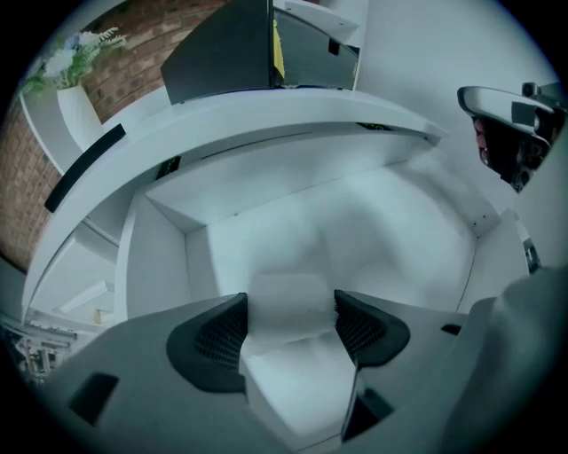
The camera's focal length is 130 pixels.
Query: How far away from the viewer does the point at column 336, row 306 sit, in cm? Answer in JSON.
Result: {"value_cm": 8.1}
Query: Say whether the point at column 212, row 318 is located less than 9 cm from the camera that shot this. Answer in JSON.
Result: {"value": true}
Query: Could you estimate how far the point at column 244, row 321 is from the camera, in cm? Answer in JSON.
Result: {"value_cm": 8.0}
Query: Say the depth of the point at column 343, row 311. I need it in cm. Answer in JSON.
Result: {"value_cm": 7.5}
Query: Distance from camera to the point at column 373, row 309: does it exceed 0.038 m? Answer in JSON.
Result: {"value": true}
